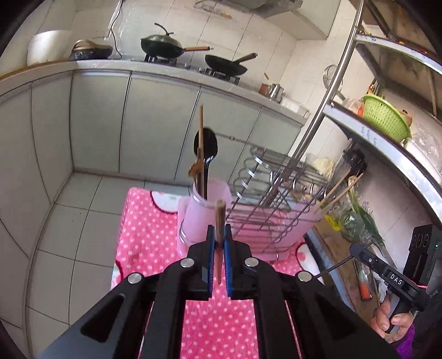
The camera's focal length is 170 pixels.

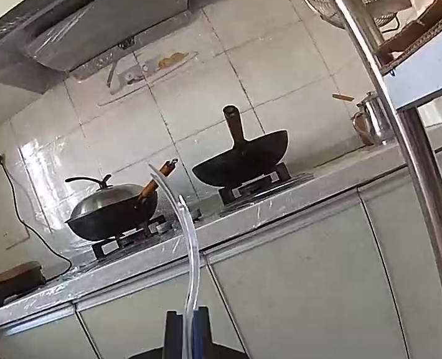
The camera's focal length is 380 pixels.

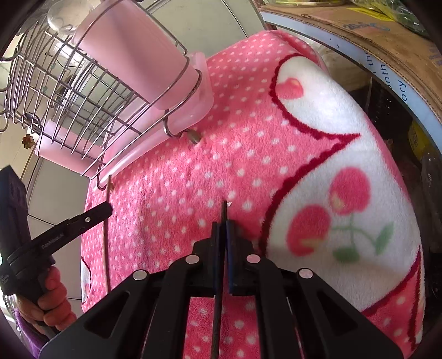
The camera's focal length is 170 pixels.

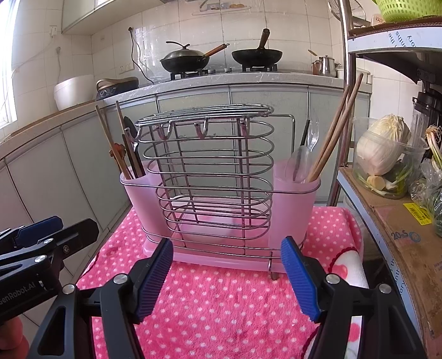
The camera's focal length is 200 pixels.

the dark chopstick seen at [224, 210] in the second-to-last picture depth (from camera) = 0.129 meters
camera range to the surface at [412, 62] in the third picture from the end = 0.307 meters
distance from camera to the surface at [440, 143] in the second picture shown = 0.830 meters
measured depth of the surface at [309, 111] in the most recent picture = 0.892 meters
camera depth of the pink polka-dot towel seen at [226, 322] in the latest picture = 0.213 meters
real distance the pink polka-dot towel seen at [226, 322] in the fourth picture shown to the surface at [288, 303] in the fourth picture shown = 0.093 meters
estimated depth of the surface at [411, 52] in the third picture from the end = 0.296 meters
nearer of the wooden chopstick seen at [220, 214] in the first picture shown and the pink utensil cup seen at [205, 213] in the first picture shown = the wooden chopstick
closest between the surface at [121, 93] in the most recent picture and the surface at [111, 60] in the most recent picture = the surface at [121, 93] in the most recent picture
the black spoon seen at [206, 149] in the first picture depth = 0.243 meters
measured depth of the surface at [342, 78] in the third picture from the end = 1.409 meters
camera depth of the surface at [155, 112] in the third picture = 0.204 meters
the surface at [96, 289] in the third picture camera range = 0.197 meters
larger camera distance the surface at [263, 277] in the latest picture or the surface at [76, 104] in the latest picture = the surface at [76, 104] in the latest picture
